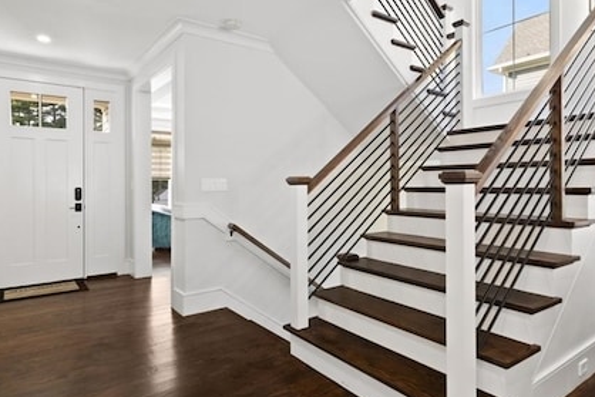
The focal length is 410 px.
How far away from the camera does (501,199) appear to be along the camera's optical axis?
111 inches

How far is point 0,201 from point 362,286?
405cm

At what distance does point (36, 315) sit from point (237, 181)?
2.08 meters

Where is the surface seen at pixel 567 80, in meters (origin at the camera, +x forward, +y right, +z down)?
(3.25, 2.23, -0.98)

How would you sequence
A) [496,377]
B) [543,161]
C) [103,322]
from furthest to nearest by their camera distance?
[103,322] > [543,161] > [496,377]

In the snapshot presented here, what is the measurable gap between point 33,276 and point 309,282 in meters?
3.57

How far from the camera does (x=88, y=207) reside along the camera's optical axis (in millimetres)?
4980

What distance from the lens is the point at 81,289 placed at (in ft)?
14.7

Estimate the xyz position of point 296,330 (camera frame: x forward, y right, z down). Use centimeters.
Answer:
(264, 0, 85)

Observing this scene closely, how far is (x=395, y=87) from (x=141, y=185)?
3180 mm

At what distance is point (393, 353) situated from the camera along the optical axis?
225 centimetres

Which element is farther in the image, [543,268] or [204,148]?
[204,148]

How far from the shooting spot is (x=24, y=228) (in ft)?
15.2

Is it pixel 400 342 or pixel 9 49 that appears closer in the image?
pixel 400 342

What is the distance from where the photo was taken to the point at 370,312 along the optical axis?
7.85ft

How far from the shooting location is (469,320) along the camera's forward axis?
1666mm

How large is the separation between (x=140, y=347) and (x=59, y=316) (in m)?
1.18

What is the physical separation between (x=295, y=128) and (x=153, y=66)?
1.64m

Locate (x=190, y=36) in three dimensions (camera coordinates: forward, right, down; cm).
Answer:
(355, -94, -142)

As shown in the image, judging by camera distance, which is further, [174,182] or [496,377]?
[174,182]

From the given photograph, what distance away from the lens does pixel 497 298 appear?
2032mm

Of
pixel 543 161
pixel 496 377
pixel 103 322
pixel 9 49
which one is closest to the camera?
pixel 496 377

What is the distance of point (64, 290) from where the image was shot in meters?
4.43
